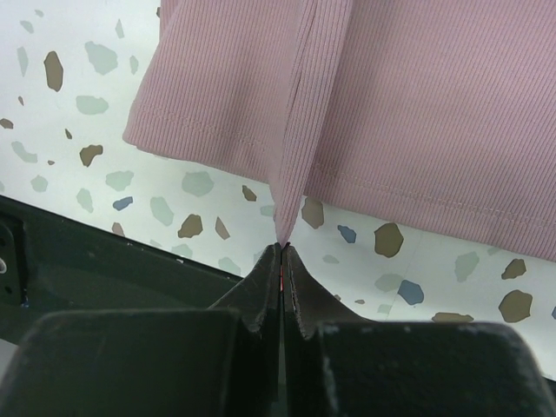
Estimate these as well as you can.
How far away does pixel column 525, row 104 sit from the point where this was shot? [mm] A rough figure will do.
137
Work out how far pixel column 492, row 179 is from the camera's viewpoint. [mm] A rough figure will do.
148
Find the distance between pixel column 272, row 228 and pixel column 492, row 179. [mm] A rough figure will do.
108
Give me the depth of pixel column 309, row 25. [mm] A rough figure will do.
136
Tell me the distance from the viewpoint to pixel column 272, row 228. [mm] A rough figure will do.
188
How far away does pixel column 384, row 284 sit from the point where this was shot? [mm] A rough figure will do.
182
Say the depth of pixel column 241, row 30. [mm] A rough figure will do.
153
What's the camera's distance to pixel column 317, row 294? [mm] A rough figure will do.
92
